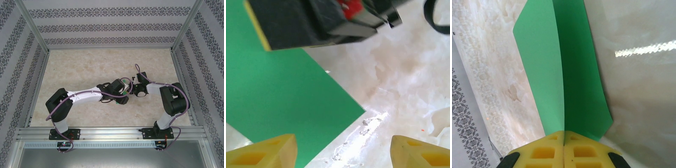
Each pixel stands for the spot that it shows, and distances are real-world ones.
distance pixel (360, 134) to pixel (431, 70):
118mm
distance from camera to pixel (366, 122):
177mm
camera-to-pixel (360, 134) distance:
175mm
depth to pixel (431, 70):
203mm
pixel (420, 29) camera range:
203mm
camera range to pixel (388, 56):
189mm
